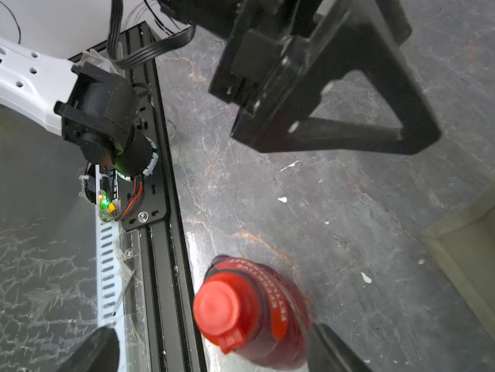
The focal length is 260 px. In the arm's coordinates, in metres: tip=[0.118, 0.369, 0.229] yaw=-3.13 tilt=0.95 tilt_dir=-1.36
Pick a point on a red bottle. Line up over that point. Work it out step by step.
Red bottle: at (253, 322)
Where the gripper would land: (221, 336)
Gap right in the picture ≈ 0.012 m
Gap up in the picture ≈ 0.005 m
Picture right, in the arm's axes = (cos(yaw), sin(yaw)) = (cos(-3.13), sin(-3.13)) = (-1.000, -0.012)
Picture up, in the arm's axes = (-sin(yaw), cos(yaw)) = (0.012, -1.000)
Move = gap right × picture right + gap up × picture up = 0.012 × (-1.000, -0.012) + 0.005 × (0.012, -1.000) = (-0.012, -0.005) m
Target = tip + move = (0.118, 0.369) + (-0.012, -0.005) = (0.106, 0.364) m
Length of the move = √((-0.012)² + (-0.005)²) = 0.013 m
Lined up before moving (within 0.02 m)? 0.013 < 0.02, so yes
